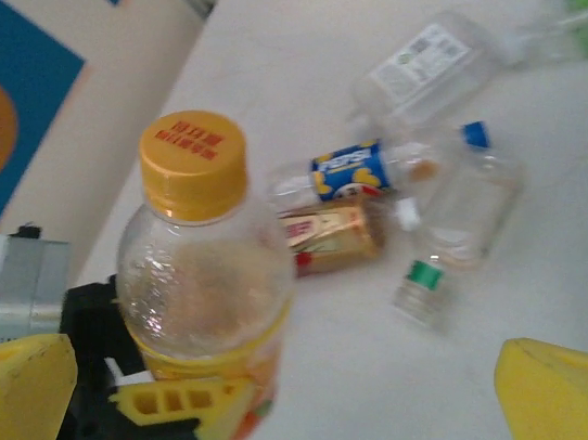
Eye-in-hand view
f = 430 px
is the robot's hand on the left or right of the small green-capped bottle at (422,285) in this shot?
Answer:
Left.
Which sideways direction, as seen in the image, moves the gripper toward the blue-labelled bottle at (352,171)?
Answer:
Right.
Going by the picture alone, is the small green-capped bottle at (422,285) up or down from the blue-labelled bottle at (352,171)? One word.
Answer:
Down.
